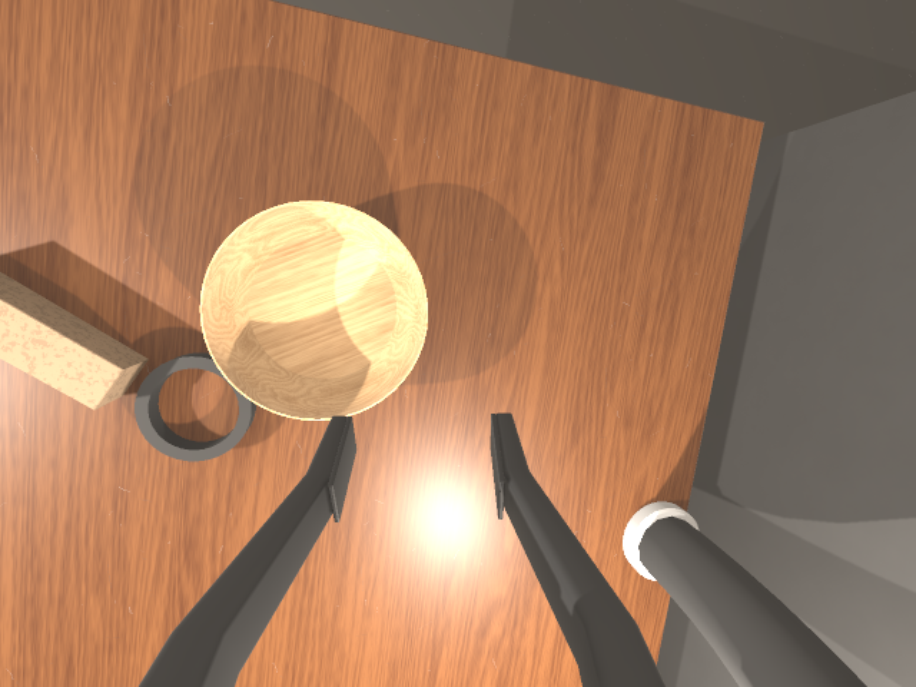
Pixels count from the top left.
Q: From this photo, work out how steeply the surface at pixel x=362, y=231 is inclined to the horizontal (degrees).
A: 71°
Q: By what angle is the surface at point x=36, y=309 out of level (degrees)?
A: 89°
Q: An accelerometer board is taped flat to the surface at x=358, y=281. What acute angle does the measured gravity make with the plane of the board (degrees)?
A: 90°
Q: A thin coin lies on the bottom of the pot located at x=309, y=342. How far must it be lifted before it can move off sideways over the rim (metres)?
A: 0.07m
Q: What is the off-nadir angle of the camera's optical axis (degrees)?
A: 14°
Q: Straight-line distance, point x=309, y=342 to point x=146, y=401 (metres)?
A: 0.15m
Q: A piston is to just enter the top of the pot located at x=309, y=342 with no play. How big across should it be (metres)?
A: 0.18m
